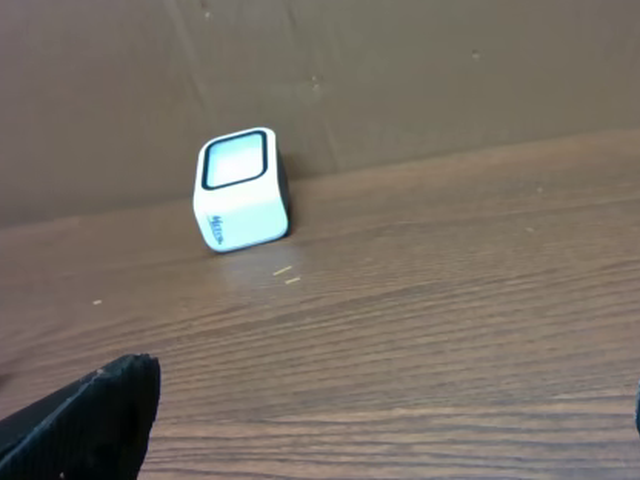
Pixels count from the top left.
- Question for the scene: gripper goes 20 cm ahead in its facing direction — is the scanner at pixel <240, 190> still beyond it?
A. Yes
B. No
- A
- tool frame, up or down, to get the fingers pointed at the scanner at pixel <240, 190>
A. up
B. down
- B
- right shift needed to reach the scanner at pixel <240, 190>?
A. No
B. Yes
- A
